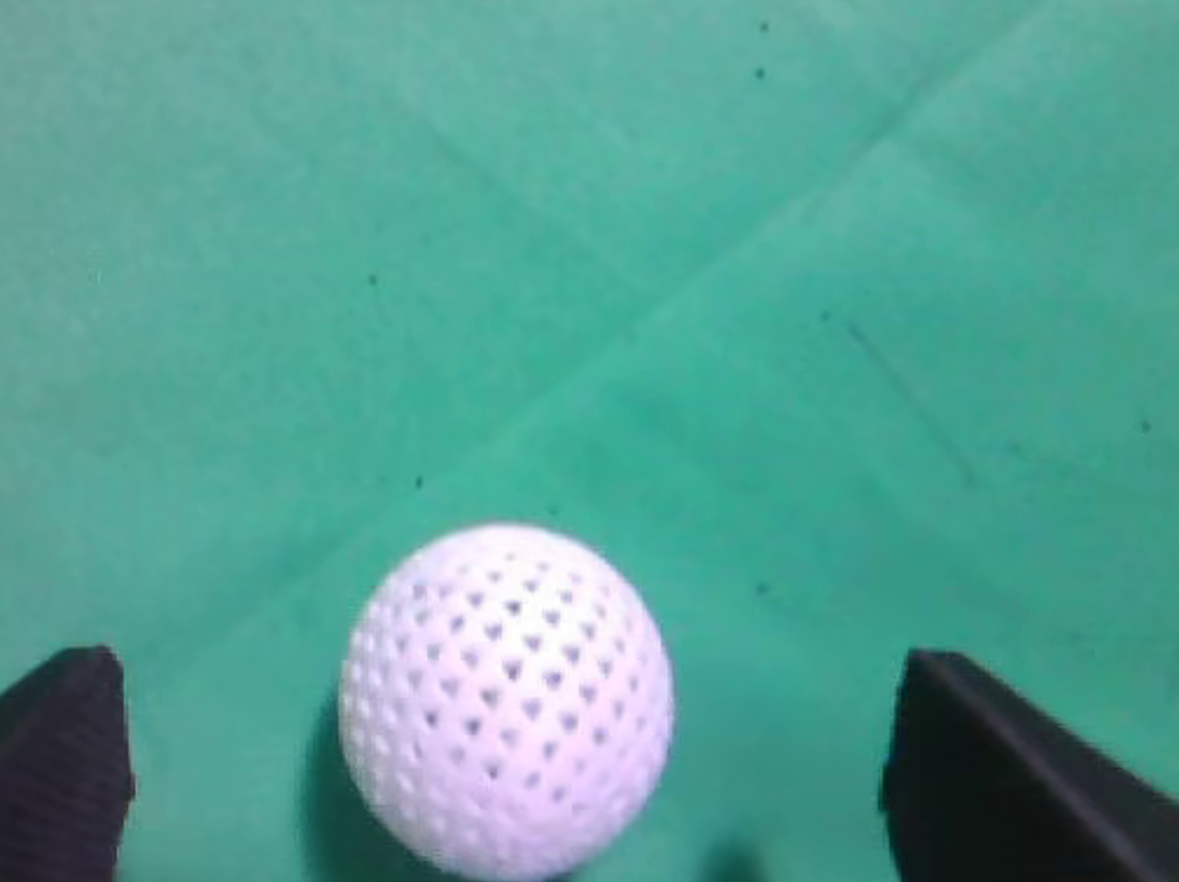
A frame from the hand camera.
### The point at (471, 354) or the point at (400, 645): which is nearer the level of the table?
The point at (471, 354).

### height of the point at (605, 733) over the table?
Roughly 1.5 inches.

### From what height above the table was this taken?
Roughly 6.4 inches.

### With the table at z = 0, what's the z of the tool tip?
Roughly 1.7 inches.

